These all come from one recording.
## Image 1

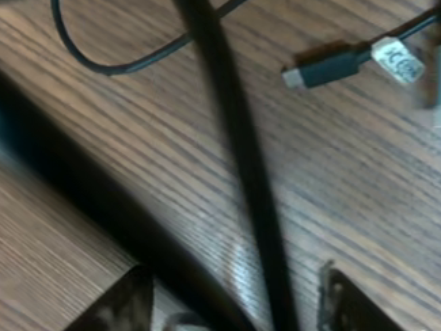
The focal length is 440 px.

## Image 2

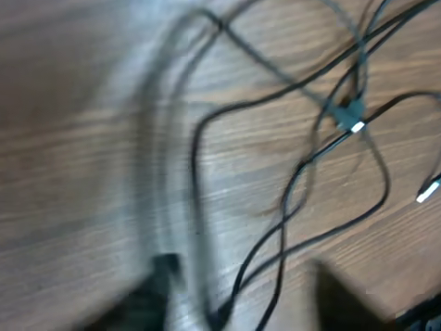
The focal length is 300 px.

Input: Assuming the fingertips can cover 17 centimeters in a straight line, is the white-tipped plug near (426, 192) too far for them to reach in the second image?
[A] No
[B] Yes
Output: B
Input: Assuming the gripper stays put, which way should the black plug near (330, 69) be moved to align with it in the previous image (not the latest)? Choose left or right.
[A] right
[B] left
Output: B
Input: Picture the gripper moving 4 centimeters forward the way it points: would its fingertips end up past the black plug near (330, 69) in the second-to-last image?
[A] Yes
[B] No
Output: B
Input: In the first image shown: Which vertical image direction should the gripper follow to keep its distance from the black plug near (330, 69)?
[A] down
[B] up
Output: A
